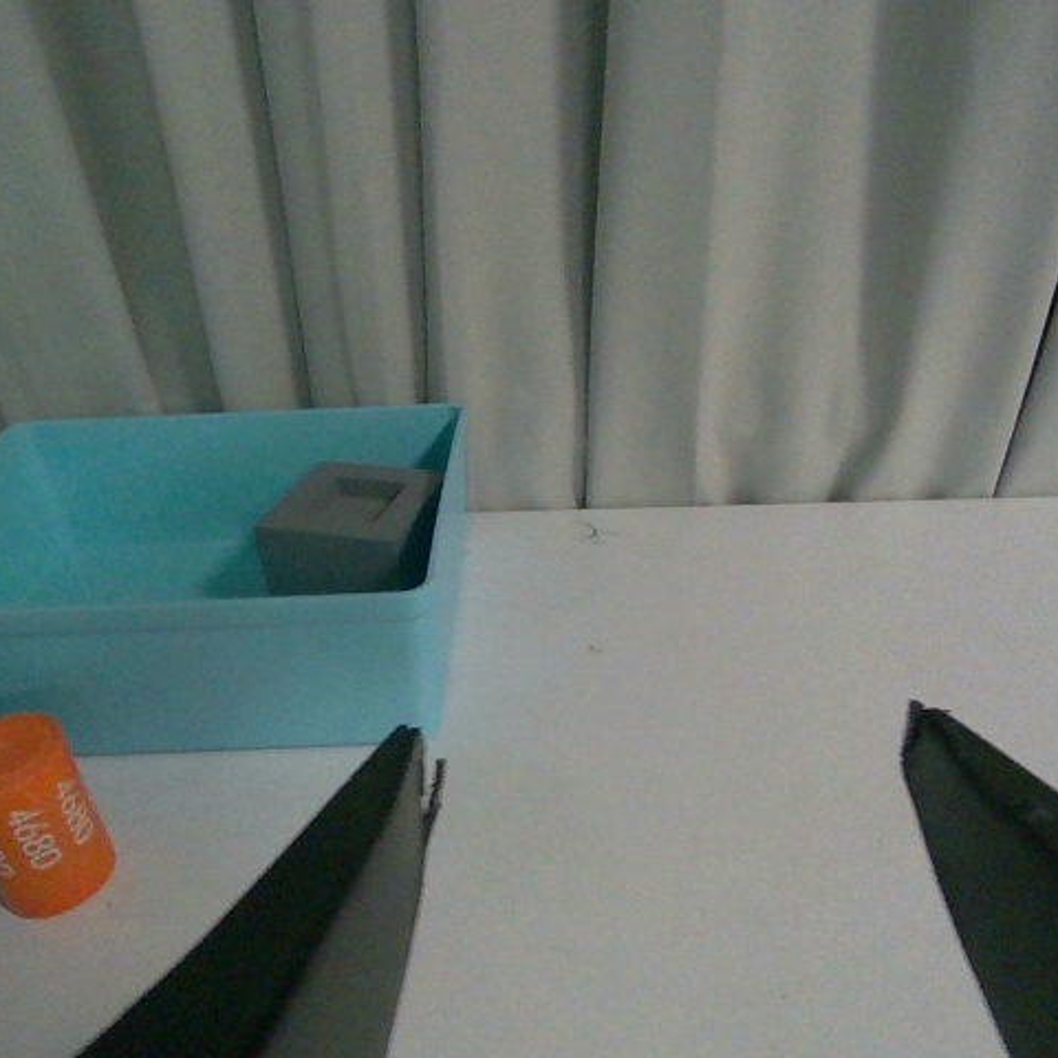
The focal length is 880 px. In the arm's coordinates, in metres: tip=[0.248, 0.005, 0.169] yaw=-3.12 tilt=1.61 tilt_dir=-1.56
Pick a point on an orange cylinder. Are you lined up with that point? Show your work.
Orange cylinder: at (9, 776)
Where the gripper would land if lowered vertically: below the picture
Offset right in the picture ≈ -0.234 m
Offset up in the picture ≈ 0.189 m
Picture right, in the arm's axes = (cos(yaw), sin(yaw)) = (cos(-3.12), sin(-3.12)) = (-1.000, -0.022)
Picture up, in the arm's axes = (-sin(yaw), cos(yaw)) = (0.022, -1.000)
Move = offset right * picture right + offset up * picture up = -0.234 * (-1.000, -0.022) + 0.189 * (0.022, -1.000) = (0.238, -0.184) m
New position = tip + move = (0.248, 0.005) + (0.238, -0.184) = (0.486, -0.179) m
Distance to move = sqrt(0.238^2 + (-0.184)^2) = 0.301 m
Lined up (within 0.02 m)? 0.301 >= 0.02, so no
